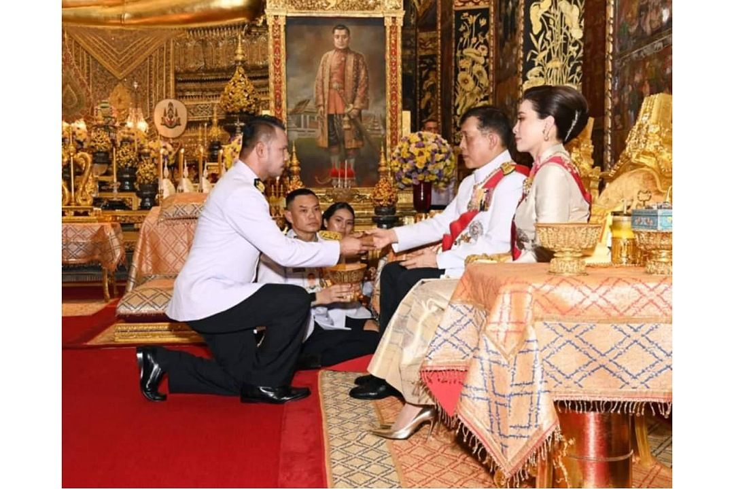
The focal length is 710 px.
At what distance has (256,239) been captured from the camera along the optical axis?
3.60 m

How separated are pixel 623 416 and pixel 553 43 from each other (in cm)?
477

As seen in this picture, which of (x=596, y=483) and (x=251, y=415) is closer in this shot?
(x=596, y=483)

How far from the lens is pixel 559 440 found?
7.17 ft

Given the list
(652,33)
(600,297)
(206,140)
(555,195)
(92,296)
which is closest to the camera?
(600,297)

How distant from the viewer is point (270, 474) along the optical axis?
2607 millimetres

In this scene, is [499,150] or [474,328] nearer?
[474,328]

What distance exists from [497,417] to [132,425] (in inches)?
74.4

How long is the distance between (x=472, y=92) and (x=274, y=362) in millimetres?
7164

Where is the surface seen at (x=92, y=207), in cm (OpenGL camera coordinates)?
(-309, 42, -806)

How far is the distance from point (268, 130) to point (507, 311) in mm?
2050

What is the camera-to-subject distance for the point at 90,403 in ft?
11.8

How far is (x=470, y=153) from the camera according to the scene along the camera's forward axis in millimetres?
3619

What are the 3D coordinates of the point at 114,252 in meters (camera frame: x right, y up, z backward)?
(-2.59, -0.09, -7.32)

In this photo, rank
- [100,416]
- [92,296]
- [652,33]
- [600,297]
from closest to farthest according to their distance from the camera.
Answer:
[600,297] < [100,416] < [652,33] < [92,296]

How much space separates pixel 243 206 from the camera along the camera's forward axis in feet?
11.8

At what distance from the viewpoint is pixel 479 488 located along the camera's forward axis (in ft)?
8.09

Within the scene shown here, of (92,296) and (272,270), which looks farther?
(92,296)

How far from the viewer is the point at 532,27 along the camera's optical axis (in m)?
6.34

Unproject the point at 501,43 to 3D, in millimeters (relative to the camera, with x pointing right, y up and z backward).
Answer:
(1557, 2337, -8289)

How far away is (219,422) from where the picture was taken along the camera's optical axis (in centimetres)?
326

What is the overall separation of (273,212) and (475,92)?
4092mm

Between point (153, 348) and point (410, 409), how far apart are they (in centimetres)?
147
